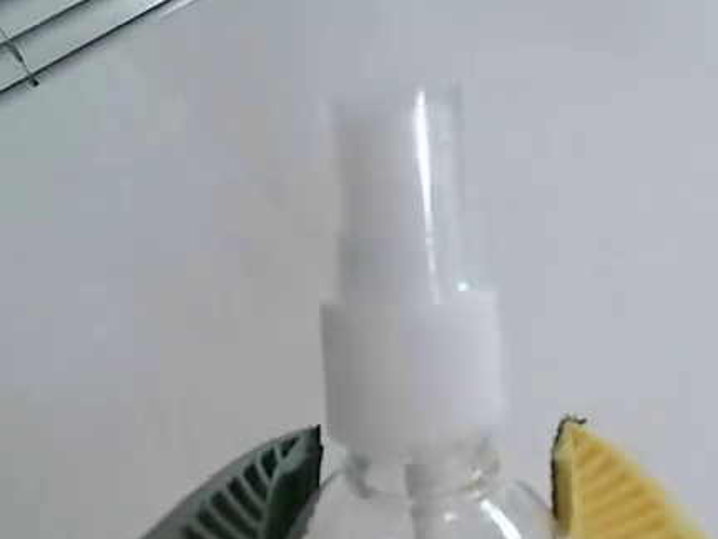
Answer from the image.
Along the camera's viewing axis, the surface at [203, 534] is 9cm out.
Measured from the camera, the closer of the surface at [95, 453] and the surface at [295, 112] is the surface at [95, 453].
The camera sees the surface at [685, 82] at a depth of 35cm.
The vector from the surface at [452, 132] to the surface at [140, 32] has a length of 16cm.
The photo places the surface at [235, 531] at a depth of 10cm.
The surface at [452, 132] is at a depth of 35cm.
